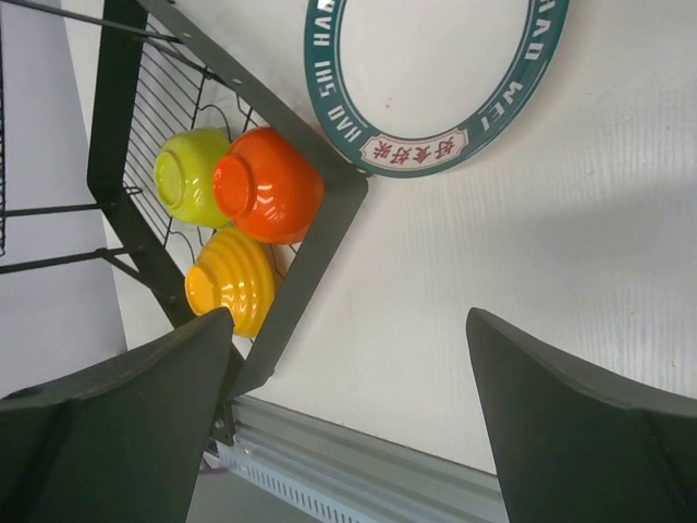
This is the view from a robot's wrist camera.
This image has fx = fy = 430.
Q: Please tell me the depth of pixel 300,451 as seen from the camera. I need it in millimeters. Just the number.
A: 500
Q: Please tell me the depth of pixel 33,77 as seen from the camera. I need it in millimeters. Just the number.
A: 765
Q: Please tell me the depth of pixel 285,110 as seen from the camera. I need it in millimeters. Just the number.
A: 366
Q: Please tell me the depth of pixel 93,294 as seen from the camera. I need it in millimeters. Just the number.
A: 832
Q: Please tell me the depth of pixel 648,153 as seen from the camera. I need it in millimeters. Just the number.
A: 231
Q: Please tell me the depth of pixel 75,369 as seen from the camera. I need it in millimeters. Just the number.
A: 807
